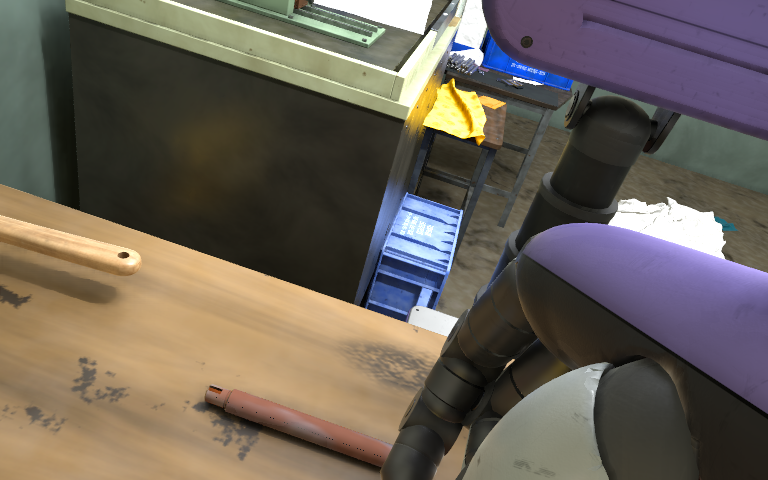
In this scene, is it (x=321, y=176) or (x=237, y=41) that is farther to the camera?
(x=321, y=176)

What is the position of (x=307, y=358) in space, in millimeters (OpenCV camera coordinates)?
(-61, 94, 454)

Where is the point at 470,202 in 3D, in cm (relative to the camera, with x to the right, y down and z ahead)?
(30.8, -13.4, 204.3)

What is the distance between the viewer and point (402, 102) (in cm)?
127.8

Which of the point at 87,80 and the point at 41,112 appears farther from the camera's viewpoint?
the point at 41,112

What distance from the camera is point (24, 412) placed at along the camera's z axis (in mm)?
360

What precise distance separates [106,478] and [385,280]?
1.44 metres

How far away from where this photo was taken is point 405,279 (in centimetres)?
173.6

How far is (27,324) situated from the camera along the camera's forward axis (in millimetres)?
415

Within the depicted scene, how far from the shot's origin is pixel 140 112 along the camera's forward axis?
4.694ft

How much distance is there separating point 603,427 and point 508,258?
0.89 metres

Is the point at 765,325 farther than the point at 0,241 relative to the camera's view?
No

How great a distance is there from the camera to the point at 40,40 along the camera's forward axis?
1.42 metres

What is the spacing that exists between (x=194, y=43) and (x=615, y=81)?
959 millimetres

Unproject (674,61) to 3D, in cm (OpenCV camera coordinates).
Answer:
(35.2, -21.6, 69.5)

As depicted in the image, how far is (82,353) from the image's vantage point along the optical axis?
406 mm

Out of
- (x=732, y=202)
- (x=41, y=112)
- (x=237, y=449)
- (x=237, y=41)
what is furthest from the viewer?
(x=732, y=202)

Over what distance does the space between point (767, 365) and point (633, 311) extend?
38 mm

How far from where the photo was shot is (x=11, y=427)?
1.148 ft

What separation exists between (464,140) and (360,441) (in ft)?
5.40

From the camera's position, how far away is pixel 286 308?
1.624 feet

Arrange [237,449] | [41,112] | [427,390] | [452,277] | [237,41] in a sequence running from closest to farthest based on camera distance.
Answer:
1. [427,390]
2. [237,449]
3. [237,41]
4. [41,112]
5. [452,277]

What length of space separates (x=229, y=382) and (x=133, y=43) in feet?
3.88
